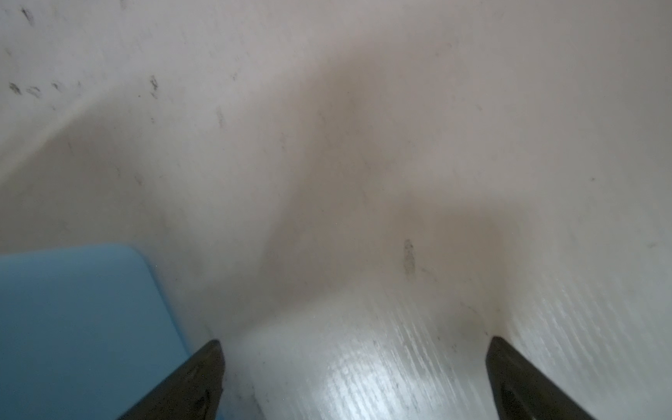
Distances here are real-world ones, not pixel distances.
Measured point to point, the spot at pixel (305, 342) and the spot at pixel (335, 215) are 53 millimetres apart.
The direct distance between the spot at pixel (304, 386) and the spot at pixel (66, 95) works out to 181 millimetres.
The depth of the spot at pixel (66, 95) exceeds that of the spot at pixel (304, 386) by 25 millimetres.
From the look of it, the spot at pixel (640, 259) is 87 millimetres from the camera.
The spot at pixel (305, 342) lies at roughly 114 millimetres from the camera.
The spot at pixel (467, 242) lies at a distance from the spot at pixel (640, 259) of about 57 millimetres.
